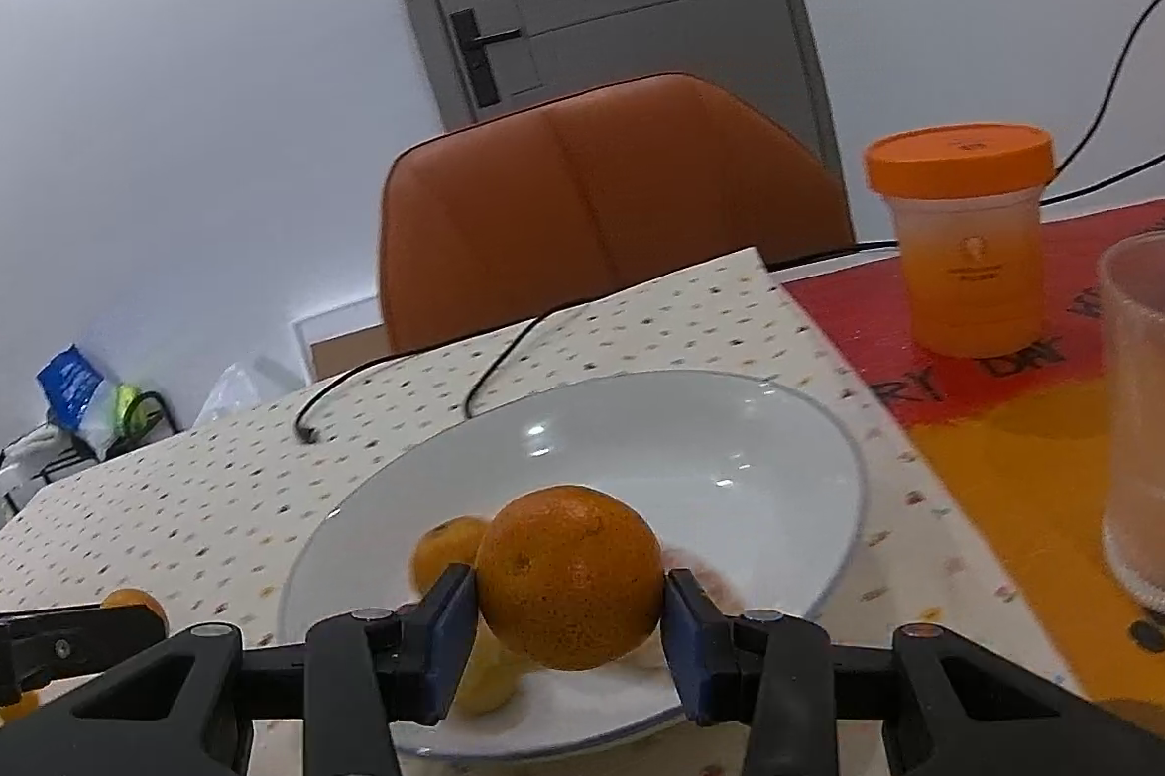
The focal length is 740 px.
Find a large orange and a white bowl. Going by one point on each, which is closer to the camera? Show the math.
Large orange: pixel (565, 562), depth ≈ 12.4 cm
White bowl: pixel (742, 472), depth ≈ 28.0 cm
Depths: 12.4 < 28.0
Closer to the camera: large orange
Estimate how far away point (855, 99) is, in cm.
143.2
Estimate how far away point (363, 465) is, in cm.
42.0
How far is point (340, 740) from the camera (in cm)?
6.5
